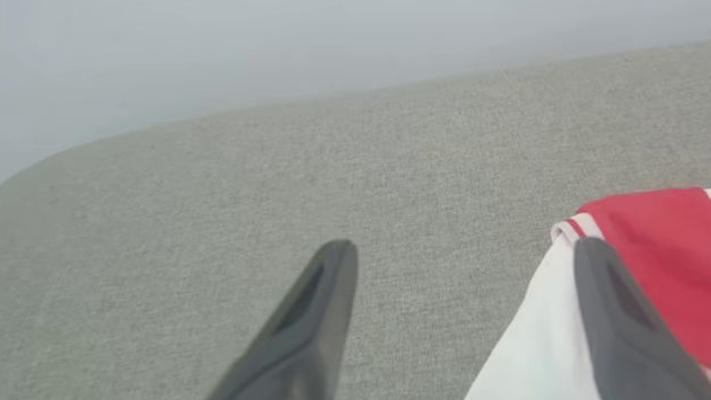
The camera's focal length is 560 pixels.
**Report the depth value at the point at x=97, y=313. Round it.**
30 cm

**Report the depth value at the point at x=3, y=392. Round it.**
28 cm

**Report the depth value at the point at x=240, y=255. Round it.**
30 cm

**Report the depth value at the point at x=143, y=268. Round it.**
32 cm

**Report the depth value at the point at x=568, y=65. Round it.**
37 cm

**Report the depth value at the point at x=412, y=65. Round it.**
56 cm

